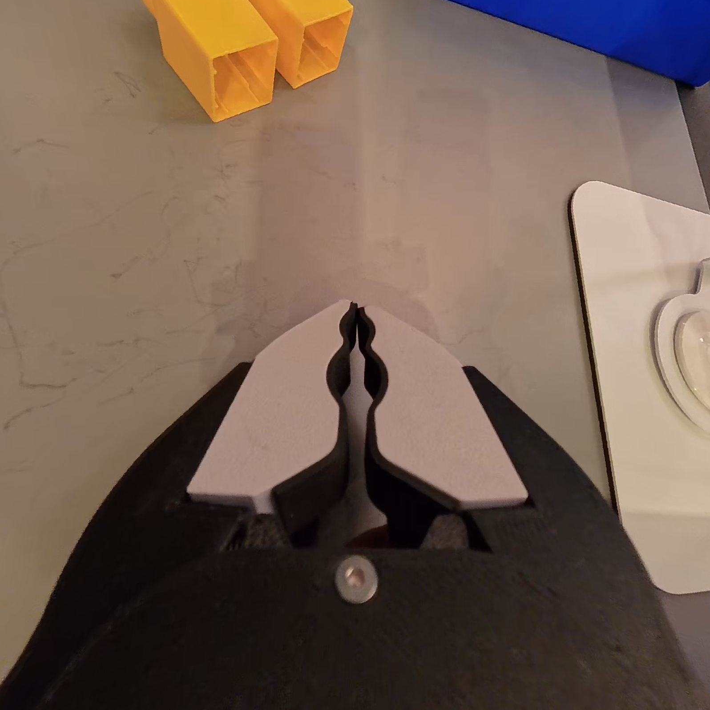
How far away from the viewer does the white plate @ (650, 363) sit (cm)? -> 20.1 centimetres.
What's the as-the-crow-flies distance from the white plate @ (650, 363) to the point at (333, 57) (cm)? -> That's roughly 23.7 centimetres.
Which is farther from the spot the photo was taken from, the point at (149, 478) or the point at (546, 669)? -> Looks like the point at (149, 478).
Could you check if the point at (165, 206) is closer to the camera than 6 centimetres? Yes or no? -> No
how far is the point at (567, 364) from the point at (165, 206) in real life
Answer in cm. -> roughly 20.4 centimetres
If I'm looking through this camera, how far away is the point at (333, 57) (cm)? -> Maybe 17.1 centimetres.
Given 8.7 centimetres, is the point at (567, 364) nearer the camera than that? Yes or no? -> No
